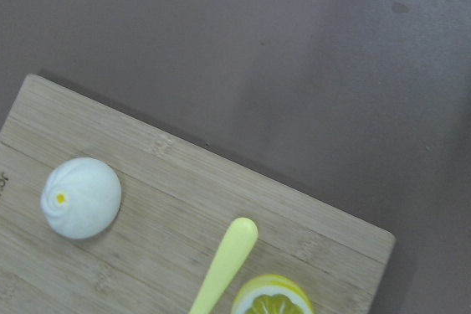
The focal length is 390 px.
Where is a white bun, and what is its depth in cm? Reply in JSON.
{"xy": [79, 197], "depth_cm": 27.7}
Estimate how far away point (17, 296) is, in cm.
30.5
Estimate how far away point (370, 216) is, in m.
0.290
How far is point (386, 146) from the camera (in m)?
0.295
